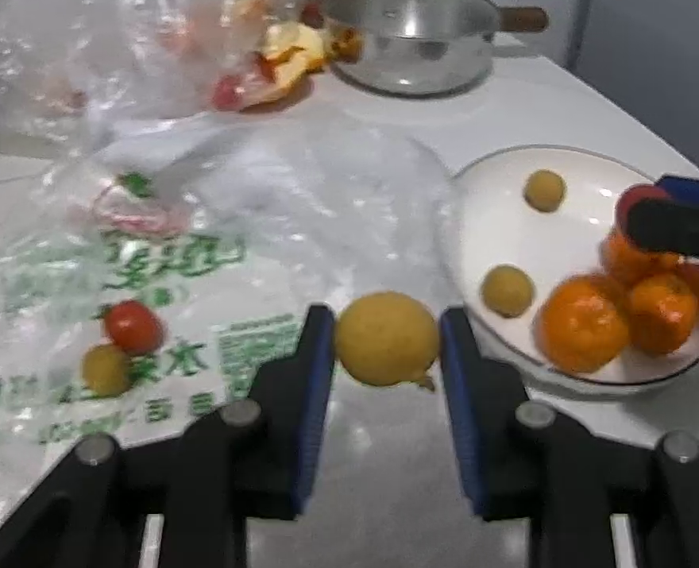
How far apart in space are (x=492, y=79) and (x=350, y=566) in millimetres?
423

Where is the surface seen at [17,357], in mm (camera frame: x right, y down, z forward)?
(-185, 49, 225)

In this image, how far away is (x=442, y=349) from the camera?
0.116m

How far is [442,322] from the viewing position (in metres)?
0.120

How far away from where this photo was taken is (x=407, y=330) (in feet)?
0.378

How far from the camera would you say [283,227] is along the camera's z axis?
270mm

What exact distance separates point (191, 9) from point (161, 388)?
0.267 meters

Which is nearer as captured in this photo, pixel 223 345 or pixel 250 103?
pixel 223 345

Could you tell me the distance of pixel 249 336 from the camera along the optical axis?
0.246 metres

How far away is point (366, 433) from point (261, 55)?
0.306 meters

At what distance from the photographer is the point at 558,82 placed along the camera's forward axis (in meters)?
0.427

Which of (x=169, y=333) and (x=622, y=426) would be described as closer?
(x=622, y=426)

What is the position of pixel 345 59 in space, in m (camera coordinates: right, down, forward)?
(-0.006, -0.193, 0.389)

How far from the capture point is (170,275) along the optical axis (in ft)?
0.883

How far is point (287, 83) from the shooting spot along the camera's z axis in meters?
0.366

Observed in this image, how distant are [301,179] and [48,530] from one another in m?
0.214

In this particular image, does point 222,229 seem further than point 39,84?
No
